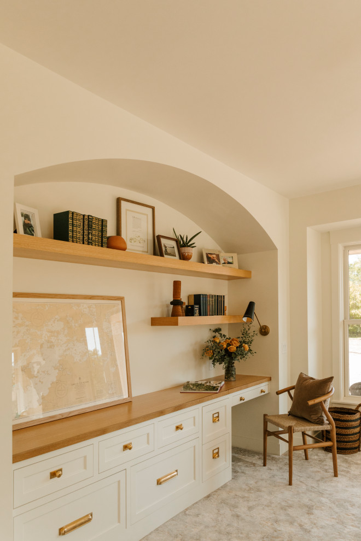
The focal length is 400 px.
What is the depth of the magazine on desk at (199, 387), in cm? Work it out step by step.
Edge pixels: (182, 387), (222, 387)
Actual size: about 33.9 cm
Size in the image = 222 - 182 = 40 px
Depth = focal length * actual size / size in the image = 400 * 33.9 / 40 = 339.0 cm
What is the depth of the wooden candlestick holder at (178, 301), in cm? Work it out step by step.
Edge pixels: (175, 280), (178, 317)
Actual size: about 31.7 cm
Size in the image = sqrt((178 - 175)^2 + (317 - 280)^2) = 37 px
Depth = focal length * actual size / size in the image = 400 * 31.7 / 37 = 342.7 cm
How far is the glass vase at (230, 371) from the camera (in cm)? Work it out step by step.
Edge pixels: (230, 360), (230, 381)
Actual size: about 19.6 cm
Size in the image = 381 - 360 = 21 px
Depth = focal length * actual size / size in the image = 400 * 19.6 / 21 = 373.3 cm
